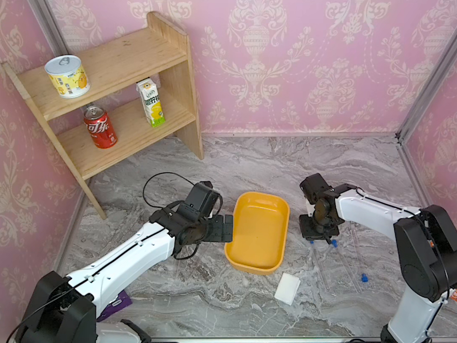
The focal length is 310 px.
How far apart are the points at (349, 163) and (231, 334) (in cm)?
70.2
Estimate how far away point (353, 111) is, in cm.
117.9
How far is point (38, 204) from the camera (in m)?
0.879
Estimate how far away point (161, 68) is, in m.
0.796
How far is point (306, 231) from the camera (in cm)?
85.5
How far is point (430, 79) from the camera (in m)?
1.055
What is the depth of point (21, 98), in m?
0.638
